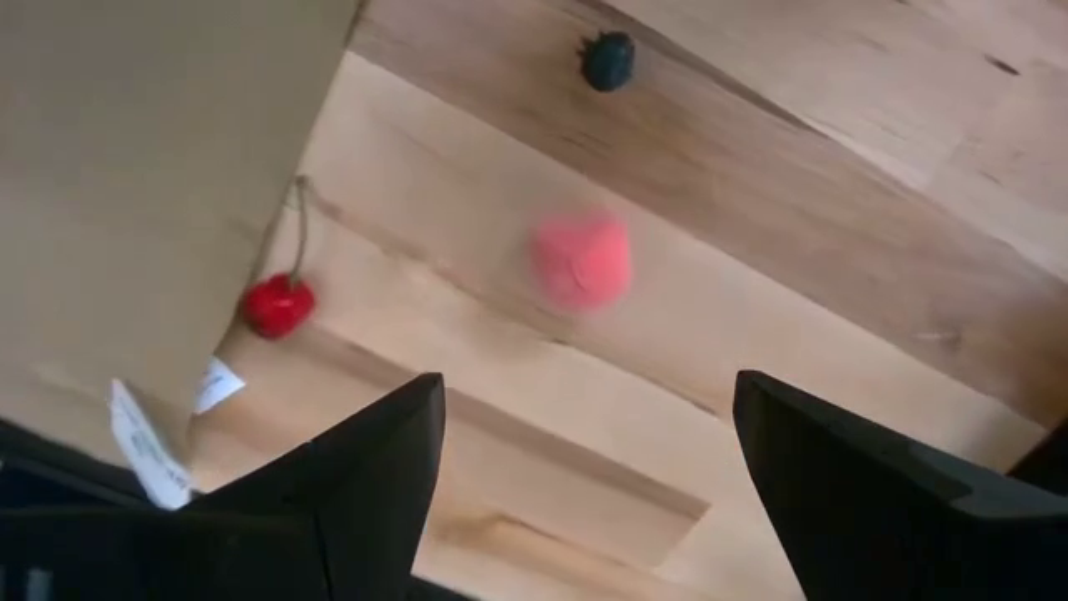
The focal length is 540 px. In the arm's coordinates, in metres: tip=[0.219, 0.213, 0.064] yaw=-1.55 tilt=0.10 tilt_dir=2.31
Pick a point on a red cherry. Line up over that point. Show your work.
Red cherry: pixel (279, 299)
Spot straight below the gripper: (595, 264)
Gap right in the picture ~ -0.098 m
Gap up in the picture ~ -0.008 m
Picture right, in the arm's axes = (cos(yaw), sin(yaw)) = (cos(-1.55), sin(-1.55)) = (0.021, -1.000)
Picture up, in the arm's axes = (-sin(yaw), cos(yaw)) = (1.000, 0.021)
Move = gap right * picture right + gap up * picture up = -0.098 * (0.021, -1.000) + (-0.008) * (1.000, 0.021) = (-0.010, 0.098) m
Target = tip + move = (0.219, 0.213) + (-0.010, 0.098) = (0.209, 0.311) m
Distance to move = sqrt((-0.010)**2 + 0.098**2) = 0.099 m
Already lined up (within 0.02 m)? 0.099 >= 0.02, so no
